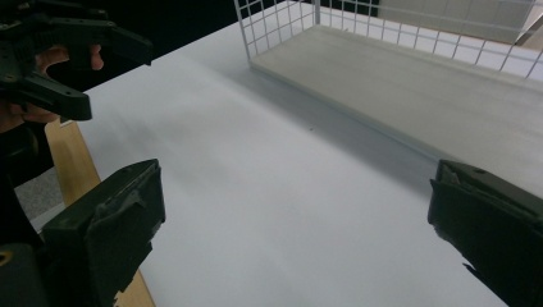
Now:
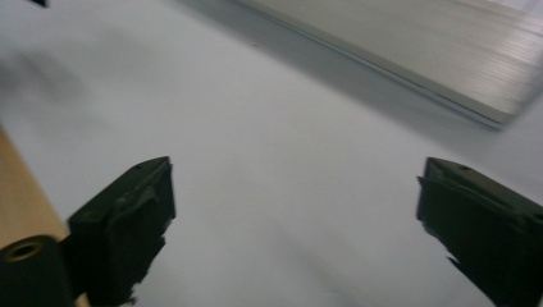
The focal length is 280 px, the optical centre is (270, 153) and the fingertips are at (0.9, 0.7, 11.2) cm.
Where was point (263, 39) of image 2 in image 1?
[318, 121]
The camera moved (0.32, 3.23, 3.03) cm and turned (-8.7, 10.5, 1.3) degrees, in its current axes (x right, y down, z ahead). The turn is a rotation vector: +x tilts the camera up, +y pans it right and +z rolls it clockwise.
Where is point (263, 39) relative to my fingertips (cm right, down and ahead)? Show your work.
In image 1: (318, 121)
Lens distortion: small
With the camera's turn undone = (318, 121) rotated by (8.7, -10.5, -1.3) degrees = (266, 77)
Shift in y = 77 - 39 = 38 px
Pixels from centre = 77 - 153 = -76 px
Depth = (focal length * move down - pixels from centre * move ahead) / shift = (280 * 3.23 - (-76) * 3.03) / 38 = (904.4 - (-230.28)) / 38 = 1134.68 / 38 = 29.9 cm
Right of the camera = (x - centre x) * depth / focal length = (263 - 270) * 29.9 / 280 = -0.7 cm
Down from the camera = (y - centre y) * depth / focal length = (39 - 153) * 29.9 / 280 = -12.2 cm
From the fingertips = (right, down, depth) - fingertips = (-0.7, -12.2, 29.9) - (0.9, 0.7, 11.2) = (-1.6, -12.9, 18.7) cm
Would the fingertips close on that exact spot? no
